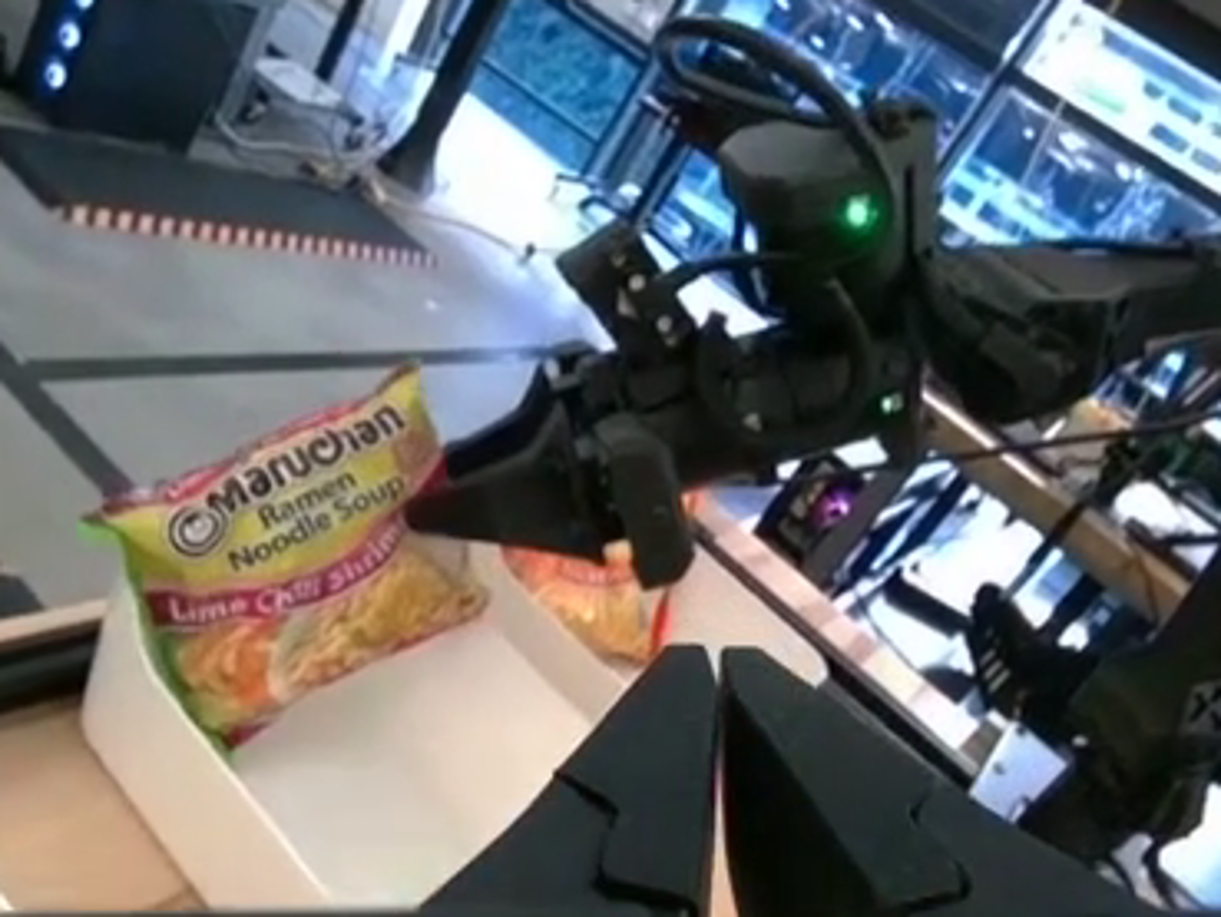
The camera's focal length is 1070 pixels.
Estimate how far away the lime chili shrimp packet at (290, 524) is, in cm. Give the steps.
True size ≈ 9.7 cm
Opposite edges: (254, 443), (356, 669)
Size in the image = √((356 − 254)² + (669 − 443)²) = 248 px
Distance from the camera = focal length × true size ÷ size in the image = 1070 × 9.7 ÷ 248 = 41.9 cm
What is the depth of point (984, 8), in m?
4.250
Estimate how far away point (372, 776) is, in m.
0.467
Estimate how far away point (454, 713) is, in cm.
48.7
